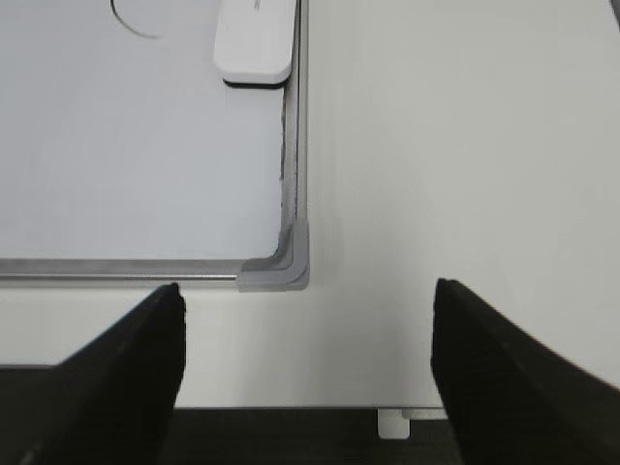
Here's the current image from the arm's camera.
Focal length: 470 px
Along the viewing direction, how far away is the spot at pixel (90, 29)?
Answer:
41.5 centimetres, roughly.
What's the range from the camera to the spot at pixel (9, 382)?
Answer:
29.9 centimetres from the camera.
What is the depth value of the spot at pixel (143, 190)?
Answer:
Around 35.0 centimetres.
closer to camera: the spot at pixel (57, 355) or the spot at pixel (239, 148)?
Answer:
The spot at pixel (57, 355) is closest.
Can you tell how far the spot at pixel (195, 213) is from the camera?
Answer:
Maybe 34.1 centimetres.
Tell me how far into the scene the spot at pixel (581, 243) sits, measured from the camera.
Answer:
Estimated at 34.1 centimetres.
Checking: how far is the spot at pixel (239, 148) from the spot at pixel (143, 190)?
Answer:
They're about 7.7 centimetres apart.
